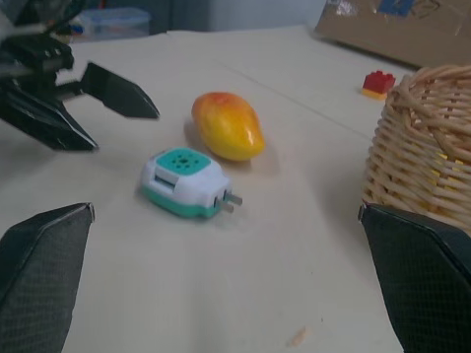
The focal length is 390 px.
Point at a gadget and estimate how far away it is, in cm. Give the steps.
Location: (182, 181)
Edges: (147, 163), (232, 206)
Size in pixels = √((232 − 147)² + (206 − 163)²) = 95 px
Actual size ≈ 7.0 cm
Depth = focal length × actual size ÷ size in pixels = 390 × 7.0 ÷ 95 = 28.7 cm
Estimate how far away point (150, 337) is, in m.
0.20
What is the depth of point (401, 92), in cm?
24.8
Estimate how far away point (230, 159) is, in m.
0.34
